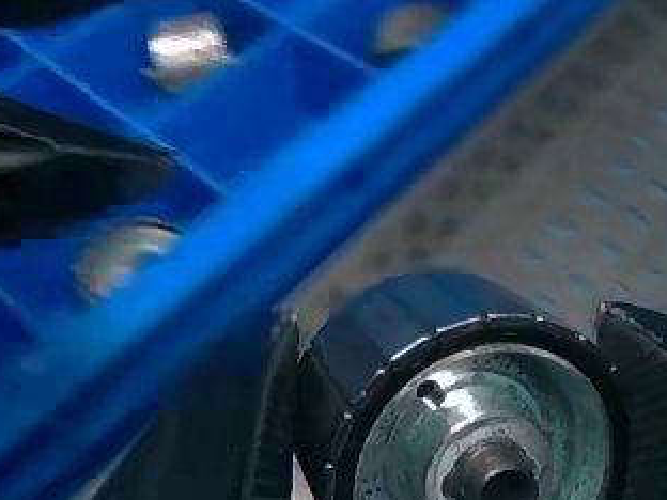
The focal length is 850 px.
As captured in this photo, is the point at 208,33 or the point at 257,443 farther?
the point at 208,33

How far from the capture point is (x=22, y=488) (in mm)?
176

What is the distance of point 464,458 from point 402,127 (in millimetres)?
140

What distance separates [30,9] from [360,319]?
0.098 metres

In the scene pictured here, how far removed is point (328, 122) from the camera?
0.689 ft

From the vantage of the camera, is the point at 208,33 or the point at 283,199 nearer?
the point at 283,199

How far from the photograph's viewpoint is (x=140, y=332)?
0.578 feet

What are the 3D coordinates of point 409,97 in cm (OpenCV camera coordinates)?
(1.9, -3.9, 21.4)

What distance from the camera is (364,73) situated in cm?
25.3

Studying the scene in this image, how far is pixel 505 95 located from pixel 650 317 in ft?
0.566

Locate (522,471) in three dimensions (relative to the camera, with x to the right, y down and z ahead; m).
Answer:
(0.019, 0.022, 0.083)

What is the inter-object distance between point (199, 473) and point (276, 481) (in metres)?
0.011

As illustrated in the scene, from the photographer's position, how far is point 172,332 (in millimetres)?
187

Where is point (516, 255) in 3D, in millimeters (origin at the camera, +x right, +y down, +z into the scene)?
(54, 2, 249)

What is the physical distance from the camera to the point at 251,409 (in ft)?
0.248

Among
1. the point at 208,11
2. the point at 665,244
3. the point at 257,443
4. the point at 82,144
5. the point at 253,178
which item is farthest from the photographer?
the point at 208,11

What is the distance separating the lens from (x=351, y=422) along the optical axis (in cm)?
8.2

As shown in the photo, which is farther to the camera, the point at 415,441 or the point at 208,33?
the point at 208,33

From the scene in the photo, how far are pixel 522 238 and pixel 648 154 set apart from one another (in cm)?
5.4

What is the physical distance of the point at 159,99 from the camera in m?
0.307

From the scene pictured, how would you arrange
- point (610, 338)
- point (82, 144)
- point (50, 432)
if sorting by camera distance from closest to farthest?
point (610, 338) → point (82, 144) → point (50, 432)

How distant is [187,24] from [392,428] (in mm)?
214

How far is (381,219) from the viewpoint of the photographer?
216 mm
